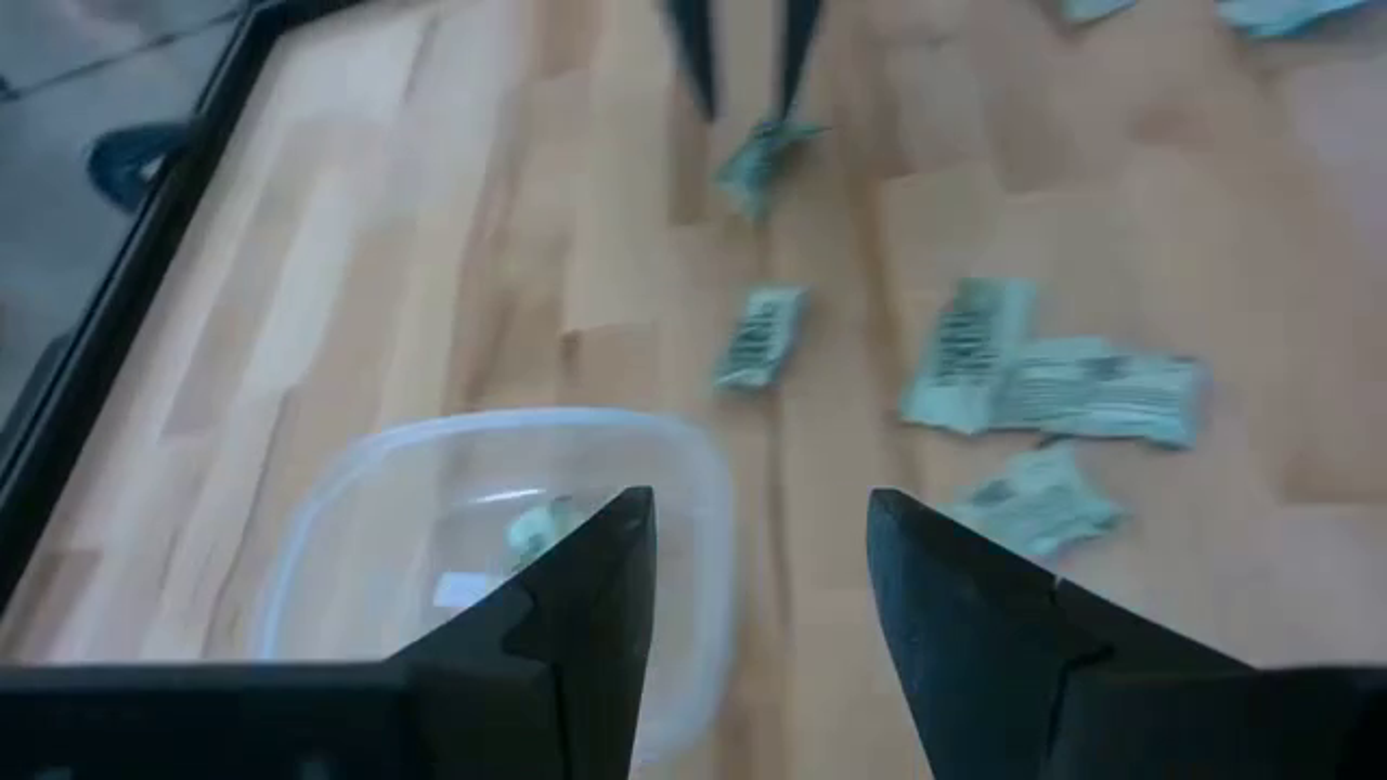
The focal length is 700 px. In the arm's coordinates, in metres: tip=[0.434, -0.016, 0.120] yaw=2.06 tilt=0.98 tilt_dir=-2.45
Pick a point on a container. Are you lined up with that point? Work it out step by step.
Container: pixel (417, 501)
Going straight down, the gripper lands at: (848, 674)
Gap right in the image ≈ -0.155 m
Gap up in the image ≈ 0.073 m
Image right, in the arm's axes = (cos(yaw), sin(yaw)) = (cos(2.06), sin(2.06)) = (-0.470, 0.883)
Image up, in the arm's axes = (-sin(yaw), cos(yaw)) = (-0.883, -0.470)
Move = gap right × image right + gap up × image up = -0.155 × (-0.470, 0.883) + 0.073 × (-0.883, -0.470) = (0.008, -0.171) m
Target = tip + move = (0.434, -0.016) + (0.008, -0.171) = (0.442, -0.187) m
Length of the move = √(0.008² + (-0.171)²) = 0.171 m
Lined up (within 0.02 m)? 0.171 ≥ 0.02, so no
